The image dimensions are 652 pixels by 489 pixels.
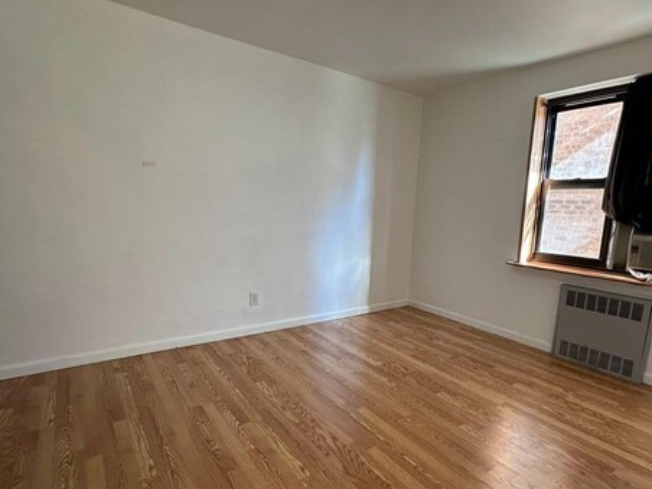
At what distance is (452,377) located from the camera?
252 centimetres

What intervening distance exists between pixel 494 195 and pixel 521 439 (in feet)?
7.77

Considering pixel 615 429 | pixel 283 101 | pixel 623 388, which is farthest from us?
pixel 283 101

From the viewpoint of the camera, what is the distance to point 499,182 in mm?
3435

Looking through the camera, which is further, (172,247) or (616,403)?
(172,247)

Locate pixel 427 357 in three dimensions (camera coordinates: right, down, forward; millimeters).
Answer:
(865, 951, 2867)

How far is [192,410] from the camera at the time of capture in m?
2.06

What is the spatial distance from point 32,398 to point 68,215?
1.17 meters

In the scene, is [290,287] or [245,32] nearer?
[245,32]

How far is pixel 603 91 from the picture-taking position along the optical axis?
283 cm

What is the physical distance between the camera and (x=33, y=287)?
8.02ft

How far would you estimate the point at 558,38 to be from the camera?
102 inches

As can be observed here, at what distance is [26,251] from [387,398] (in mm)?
2532

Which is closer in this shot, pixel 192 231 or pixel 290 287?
pixel 192 231

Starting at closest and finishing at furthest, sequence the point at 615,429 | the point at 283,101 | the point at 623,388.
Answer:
the point at 615,429, the point at 623,388, the point at 283,101

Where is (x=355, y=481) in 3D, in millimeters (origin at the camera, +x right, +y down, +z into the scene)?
(138, 1064, 1518)

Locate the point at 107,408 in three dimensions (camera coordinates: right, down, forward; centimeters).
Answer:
(-126, 96, 207)

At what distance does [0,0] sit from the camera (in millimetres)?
2282

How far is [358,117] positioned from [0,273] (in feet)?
10.4

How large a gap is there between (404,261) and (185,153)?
2.75 meters

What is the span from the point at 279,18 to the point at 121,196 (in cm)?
170

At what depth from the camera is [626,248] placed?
106 inches

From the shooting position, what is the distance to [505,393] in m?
2.30
